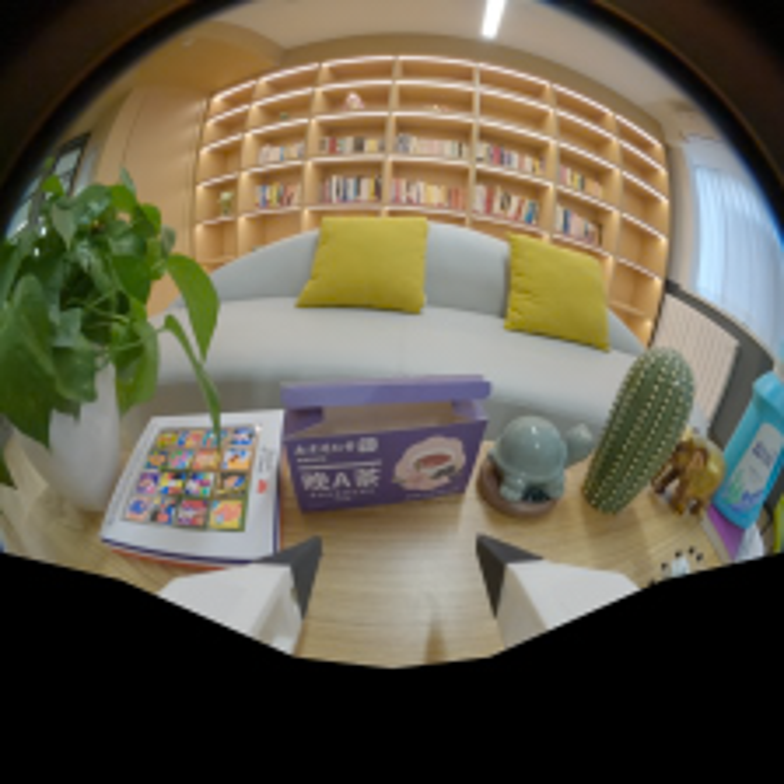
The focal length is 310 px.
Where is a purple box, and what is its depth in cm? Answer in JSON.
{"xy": [365, 442], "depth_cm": 22.4}
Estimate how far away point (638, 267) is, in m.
1.663
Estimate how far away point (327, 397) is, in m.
0.206
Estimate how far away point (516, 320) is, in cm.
90.9
